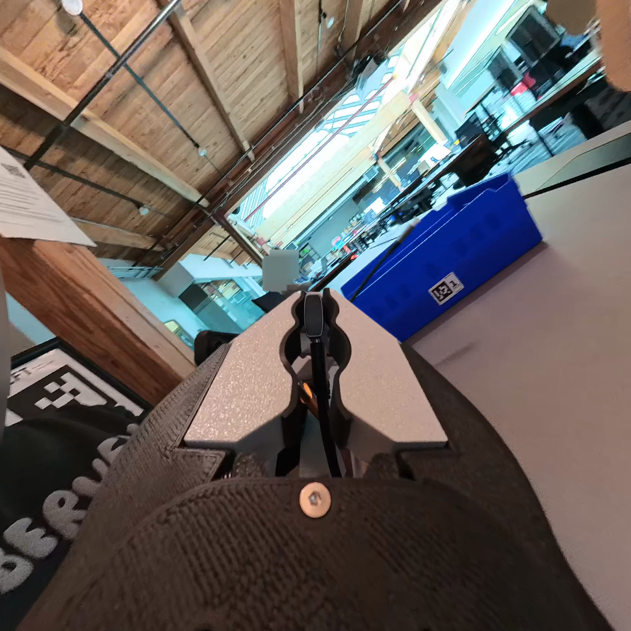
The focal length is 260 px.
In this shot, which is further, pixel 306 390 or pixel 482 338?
pixel 482 338

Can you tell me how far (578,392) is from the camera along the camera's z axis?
0.17 metres

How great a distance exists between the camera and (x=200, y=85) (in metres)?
3.22

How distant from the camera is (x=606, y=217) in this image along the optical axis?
294mm

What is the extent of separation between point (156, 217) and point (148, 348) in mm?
4812

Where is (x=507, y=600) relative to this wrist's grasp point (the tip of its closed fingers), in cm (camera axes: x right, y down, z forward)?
(2.8, 5.6, -11.4)

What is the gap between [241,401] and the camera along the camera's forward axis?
7.3cm

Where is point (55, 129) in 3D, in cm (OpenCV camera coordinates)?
(-209.2, -149.4, 213.2)

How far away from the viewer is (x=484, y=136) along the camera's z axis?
3.00 metres

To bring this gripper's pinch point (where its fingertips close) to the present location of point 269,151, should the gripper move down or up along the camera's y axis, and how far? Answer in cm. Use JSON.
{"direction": "up", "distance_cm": 308.5}

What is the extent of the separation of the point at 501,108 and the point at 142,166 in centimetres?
540.0

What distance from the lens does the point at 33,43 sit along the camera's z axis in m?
1.94

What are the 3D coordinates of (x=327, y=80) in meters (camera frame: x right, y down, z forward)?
(0.212, -4.258, 4.801)

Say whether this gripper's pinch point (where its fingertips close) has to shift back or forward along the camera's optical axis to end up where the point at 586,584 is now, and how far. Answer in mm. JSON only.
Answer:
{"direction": "back", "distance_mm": 41}

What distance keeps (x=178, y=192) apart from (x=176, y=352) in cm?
461.2

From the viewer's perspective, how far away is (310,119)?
498.1 cm

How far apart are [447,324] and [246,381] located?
0.34 meters

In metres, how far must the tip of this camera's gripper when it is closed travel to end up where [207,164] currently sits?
5.36

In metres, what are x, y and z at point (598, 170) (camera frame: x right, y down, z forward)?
(0.426, -0.219, 0.398)

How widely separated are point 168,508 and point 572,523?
0.18 metres

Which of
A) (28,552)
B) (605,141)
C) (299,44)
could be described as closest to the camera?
(28,552)

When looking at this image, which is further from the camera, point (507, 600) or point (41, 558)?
point (41, 558)

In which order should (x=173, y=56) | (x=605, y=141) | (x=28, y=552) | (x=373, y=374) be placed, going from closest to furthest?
(x=373, y=374) → (x=28, y=552) → (x=605, y=141) → (x=173, y=56)

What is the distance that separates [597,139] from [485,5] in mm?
7086

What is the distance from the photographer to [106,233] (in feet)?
12.62

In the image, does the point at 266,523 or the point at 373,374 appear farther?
the point at 373,374

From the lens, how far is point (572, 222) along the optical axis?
1.093 ft
